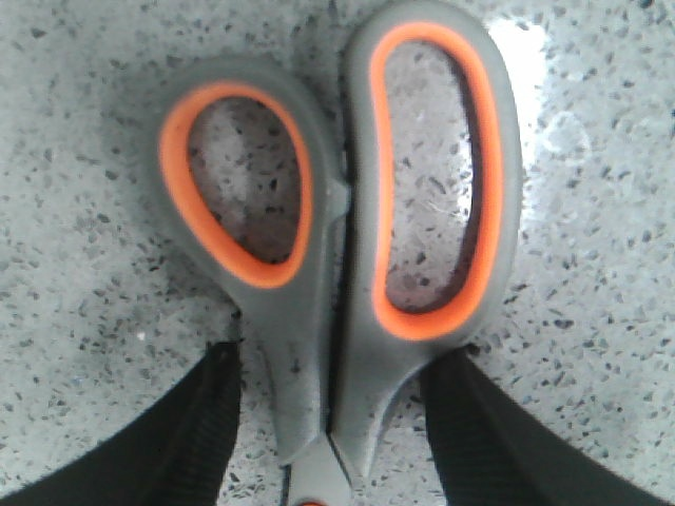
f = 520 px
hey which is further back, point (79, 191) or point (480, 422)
point (79, 191)

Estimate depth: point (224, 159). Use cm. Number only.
11.7

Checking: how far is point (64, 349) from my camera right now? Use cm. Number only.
13.1

